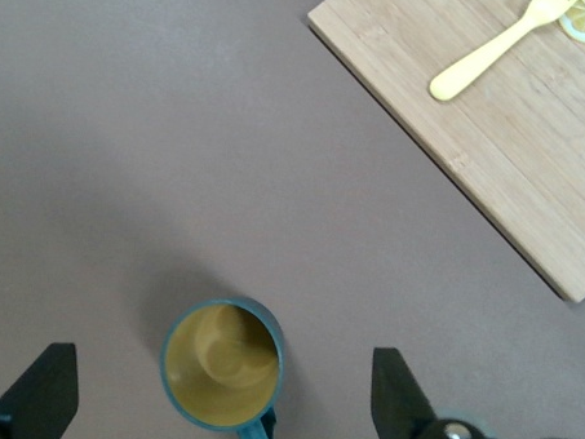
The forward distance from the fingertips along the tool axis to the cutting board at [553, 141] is 26 cm.
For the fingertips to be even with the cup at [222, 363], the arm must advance 24 cm.
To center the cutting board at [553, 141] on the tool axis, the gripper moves 26 cm to the right and 8 cm up.
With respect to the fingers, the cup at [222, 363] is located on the left.
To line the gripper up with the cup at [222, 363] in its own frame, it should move 2 cm to the left and 11 cm down.
